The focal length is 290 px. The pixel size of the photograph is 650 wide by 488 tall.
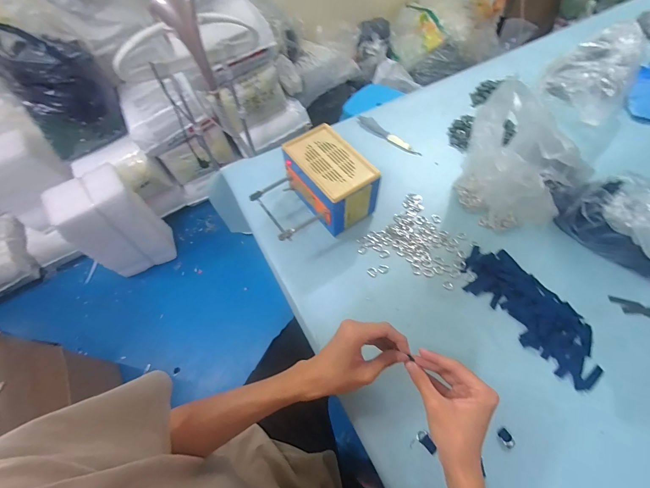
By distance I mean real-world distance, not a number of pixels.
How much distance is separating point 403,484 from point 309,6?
216.1 centimetres

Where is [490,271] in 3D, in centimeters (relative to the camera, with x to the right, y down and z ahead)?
(29.9, 5.0, 52.8)

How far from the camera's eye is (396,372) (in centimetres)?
44.9

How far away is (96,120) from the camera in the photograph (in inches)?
50.63

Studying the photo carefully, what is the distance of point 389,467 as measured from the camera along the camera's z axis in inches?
16.50

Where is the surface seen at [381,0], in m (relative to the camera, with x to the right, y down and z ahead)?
(0.349, -1.501, 1.803)

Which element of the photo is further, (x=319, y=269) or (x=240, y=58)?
(x=240, y=58)

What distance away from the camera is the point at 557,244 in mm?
582

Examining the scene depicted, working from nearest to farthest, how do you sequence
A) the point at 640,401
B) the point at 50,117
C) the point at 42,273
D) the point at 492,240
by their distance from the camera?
the point at 640,401, the point at 492,240, the point at 50,117, the point at 42,273

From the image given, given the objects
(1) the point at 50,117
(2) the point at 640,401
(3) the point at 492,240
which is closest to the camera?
(2) the point at 640,401

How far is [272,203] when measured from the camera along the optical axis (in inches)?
25.89

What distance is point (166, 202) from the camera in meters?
1.557

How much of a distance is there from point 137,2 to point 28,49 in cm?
45.4

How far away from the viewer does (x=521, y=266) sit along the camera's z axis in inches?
21.93

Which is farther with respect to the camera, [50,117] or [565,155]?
[50,117]

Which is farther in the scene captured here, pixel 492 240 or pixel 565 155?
pixel 492 240

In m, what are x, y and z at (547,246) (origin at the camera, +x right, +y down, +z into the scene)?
(0.441, 0.005, 0.580)

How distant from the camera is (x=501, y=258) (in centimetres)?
56.7

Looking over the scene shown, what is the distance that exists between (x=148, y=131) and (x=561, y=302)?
157.3 cm

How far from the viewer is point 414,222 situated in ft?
2.029

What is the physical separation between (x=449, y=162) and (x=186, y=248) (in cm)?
134.6

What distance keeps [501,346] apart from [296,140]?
529 mm

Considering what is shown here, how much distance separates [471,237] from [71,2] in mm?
1650
